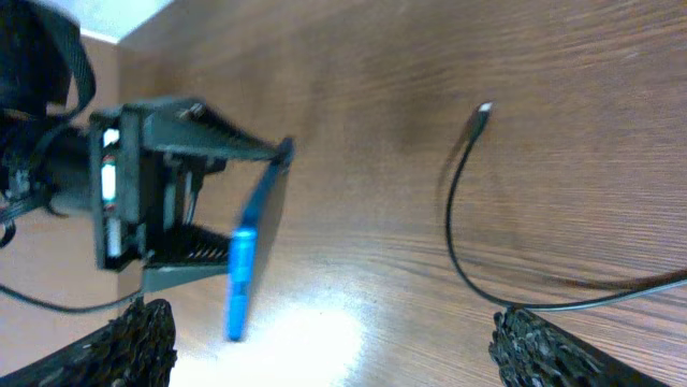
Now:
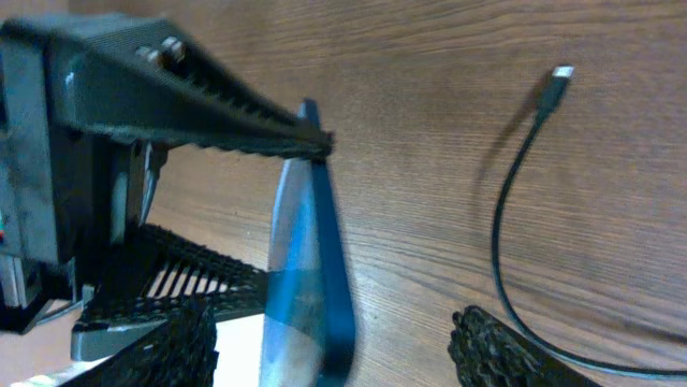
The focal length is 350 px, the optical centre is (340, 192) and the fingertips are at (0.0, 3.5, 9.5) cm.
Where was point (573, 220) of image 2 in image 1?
[503, 209]
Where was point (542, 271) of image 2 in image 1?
[487, 248]
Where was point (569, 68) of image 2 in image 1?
[488, 105]
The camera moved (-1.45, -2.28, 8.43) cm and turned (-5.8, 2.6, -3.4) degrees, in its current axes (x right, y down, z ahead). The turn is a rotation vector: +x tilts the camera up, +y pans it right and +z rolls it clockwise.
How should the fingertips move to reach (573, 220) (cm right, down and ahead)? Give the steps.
Match in image 1: (503, 209)
Lens distortion: small
With the camera's turn undone = (503, 209) rotated by (5.8, -2.6, 3.4) degrees = (484, 183)
Disparity in x = 484 - 573 = -89 px
Pixels from centre = 484 - 340 = 144 px
Depth = (focal length · move right - pixels from centre · move ahead) / disparity = (350 · (-1.45) - 144 · 8.43) / (-89) = (-507.5 - 1213.92) / (-89) = -1721.42 / (-89) = 19.3 cm
Right of the camera ≈ 13.0 cm
Down from the camera ≈ 1.6 cm
From the fingertips = (right, down, depth) - fingertips = (13.0, 1.6, 19.3) - (0.0, 3.5, 9.5) = (13.0, -1.9, 9.8) cm
Between the fingers? no
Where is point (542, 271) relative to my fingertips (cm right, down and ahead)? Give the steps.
Match in image 1: (487, 248)
Lens distortion: small
With the camera's turn undone = (487, 248) rotated by (5.8, -2.6, 3.4) degrees = (465, 219)
Disparity in x = 465 - 542 = -77 px
Pixels from centre = 465 - 340 = 125 px
Depth = (focal length · move right - pixels from centre · move ahead) / disparity = (350 · (-1.45) - 125 · 8.43) / (-77) = (-507.5 - 1053.75) / (-77) = -1561.25 / (-77) = 20.3 cm
Right of the camera ≈ 11.9 cm
Down from the camera ≈ 4.6 cm
From the fingertips = (right, down, depth) - fingertips = (11.9, 4.6, 20.3) - (0.0, 3.5, 9.5) = (11.9, 1.1, 10.8) cm
Between the fingers? no
